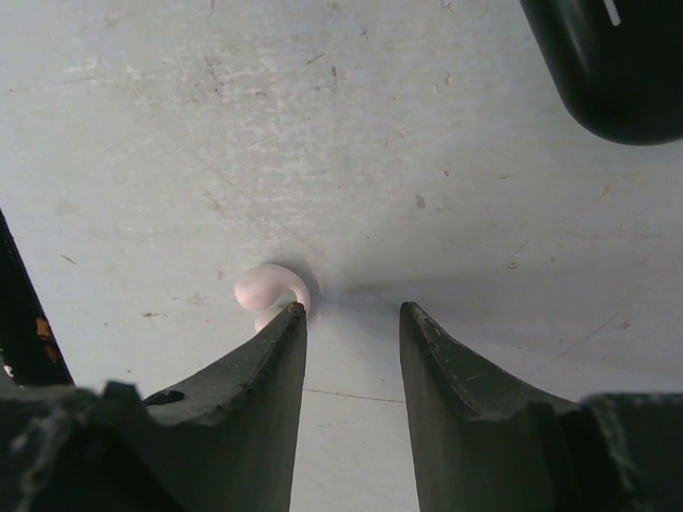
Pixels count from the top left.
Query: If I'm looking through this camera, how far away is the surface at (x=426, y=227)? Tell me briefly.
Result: Approximately 5.4 in.
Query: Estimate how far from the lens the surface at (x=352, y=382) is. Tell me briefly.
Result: Somewhere near 6.7 in.
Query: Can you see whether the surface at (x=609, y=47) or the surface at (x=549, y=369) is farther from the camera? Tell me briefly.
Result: Probably the surface at (x=549, y=369).
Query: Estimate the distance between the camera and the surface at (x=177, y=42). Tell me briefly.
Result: About 5.4 in.
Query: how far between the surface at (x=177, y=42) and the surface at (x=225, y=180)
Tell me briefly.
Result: Approximately 1.7 in.
